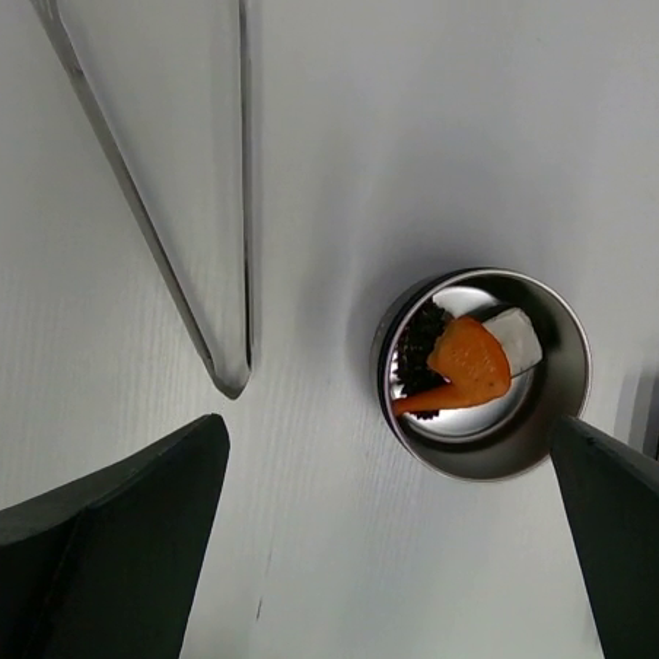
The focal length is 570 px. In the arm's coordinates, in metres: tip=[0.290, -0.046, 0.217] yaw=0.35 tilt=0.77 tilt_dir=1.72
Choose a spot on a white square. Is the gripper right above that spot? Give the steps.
White square: pixel (518, 336)
Spot straight below the gripper: (331, 347)
Gap right in the image ≈ 0.111 m
Gap up in the image ≈ 0.010 m
Image right, in the arm's axes = (cos(yaw), sin(yaw)) = (cos(0.35), sin(0.35)) = (0.939, 0.343)
Image up, in the arm's axes = (-sin(yaw), cos(yaw)) = (-0.343, 0.939)
Move = gap right × image right + gap up × image up = 0.111 × (0.939, 0.343) + 0.010 × (-0.343, 0.939) = (0.101, 0.047) m
New position = tip + move = (0.290, -0.046) + (0.101, 0.047) = (0.391, 0.001) m
Length of the move = √(0.101² + 0.047²) = 0.111 m
Lined up (within 0.02 m)? 0.111 ≥ 0.02, so no
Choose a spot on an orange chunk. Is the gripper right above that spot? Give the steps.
Orange chunk: pixel (464, 365)
Spot straight below the gripper: (331, 347)
Gap right in the image ≈ 0.071 m
Gap up in the image ≈ -0.006 m
Image right, in the arm's axes = (cos(yaw), sin(yaw)) = (cos(0.35), sin(0.35)) = (0.939, 0.343)
Image up, in the arm's axes = (-sin(yaw), cos(yaw)) = (-0.343, 0.939)
Move = gap right × image right + gap up × image up = 0.071 × (0.939, 0.343) + (-0.006) × (-0.343, 0.939) = (0.069, 0.019) m
New position = tip + move = (0.290, -0.046) + (0.069, 0.019) = (0.359, -0.027) m
Length of the move = √(0.069² + 0.019²) = 0.072 m
Lined up (within 0.02 m)? 0.072 ≥ 0.02, so no
